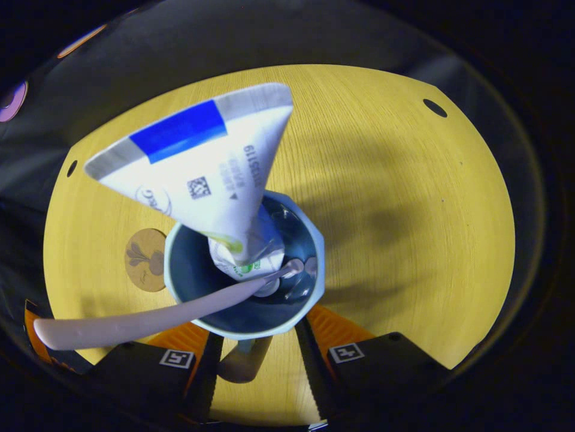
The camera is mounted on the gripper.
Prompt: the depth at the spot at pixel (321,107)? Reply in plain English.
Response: About 8.9 inches.

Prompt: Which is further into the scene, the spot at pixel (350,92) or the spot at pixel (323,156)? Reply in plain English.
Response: The spot at pixel (350,92) is the more distant one.

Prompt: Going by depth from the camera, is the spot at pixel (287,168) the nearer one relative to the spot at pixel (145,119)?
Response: yes

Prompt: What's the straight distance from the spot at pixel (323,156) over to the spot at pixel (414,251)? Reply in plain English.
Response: 6.1 inches

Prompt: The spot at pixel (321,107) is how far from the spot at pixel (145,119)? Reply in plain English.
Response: 12.1 inches or so.

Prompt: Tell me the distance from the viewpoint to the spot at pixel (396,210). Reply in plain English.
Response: The spot at pixel (396,210) sits about 7.3 inches away.

